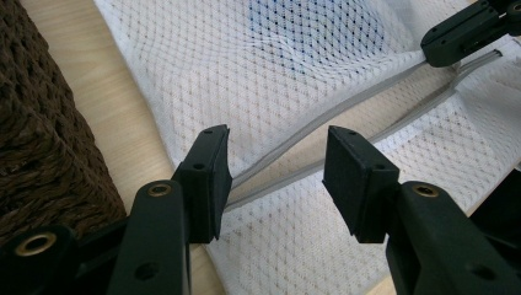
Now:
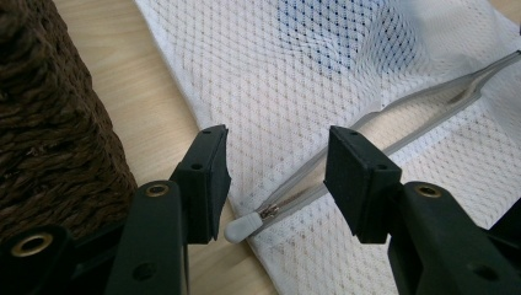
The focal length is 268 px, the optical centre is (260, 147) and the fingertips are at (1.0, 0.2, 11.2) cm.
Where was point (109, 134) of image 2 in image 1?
[88, 148]
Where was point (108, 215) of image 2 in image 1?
[91, 226]
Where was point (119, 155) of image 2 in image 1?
[99, 168]
